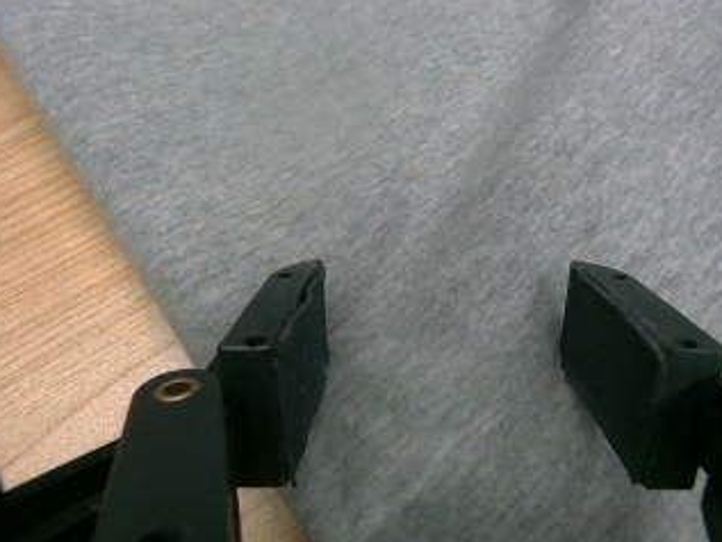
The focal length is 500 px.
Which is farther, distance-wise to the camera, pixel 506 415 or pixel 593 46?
pixel 593 46

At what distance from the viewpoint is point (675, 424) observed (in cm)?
6.4

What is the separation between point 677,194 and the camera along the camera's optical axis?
10.4 cm

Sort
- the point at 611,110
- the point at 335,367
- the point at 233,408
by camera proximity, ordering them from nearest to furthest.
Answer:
the point at 233,408
the point at 335,367
the point at 611,110

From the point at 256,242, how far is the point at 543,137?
0.219 feet

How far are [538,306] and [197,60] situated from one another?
106 mm

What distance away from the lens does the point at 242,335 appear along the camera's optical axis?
0.070 meters

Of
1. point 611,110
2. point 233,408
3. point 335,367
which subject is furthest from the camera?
point 611,110

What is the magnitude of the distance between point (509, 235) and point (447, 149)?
28 millimetres

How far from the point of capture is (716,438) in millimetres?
61

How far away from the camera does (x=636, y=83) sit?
0.119 meters

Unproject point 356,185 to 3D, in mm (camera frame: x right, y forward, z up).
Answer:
(-1, 109, 19)

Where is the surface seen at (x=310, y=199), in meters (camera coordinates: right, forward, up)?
(-0.010, 0.107, 0.015)

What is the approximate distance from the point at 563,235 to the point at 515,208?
0.037 ft

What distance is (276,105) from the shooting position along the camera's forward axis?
12.4 centimetres

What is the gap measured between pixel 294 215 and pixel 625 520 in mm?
82

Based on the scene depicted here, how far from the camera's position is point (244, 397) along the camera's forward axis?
0.068m

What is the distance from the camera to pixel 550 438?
0.270 feet

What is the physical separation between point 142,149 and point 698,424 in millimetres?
116

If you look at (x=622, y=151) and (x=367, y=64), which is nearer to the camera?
(x=622, y=151)

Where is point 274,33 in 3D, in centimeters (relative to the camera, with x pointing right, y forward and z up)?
(-2.4, 14.1, 6.7)

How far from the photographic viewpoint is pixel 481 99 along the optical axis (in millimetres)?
123

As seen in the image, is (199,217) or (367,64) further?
(367,64)
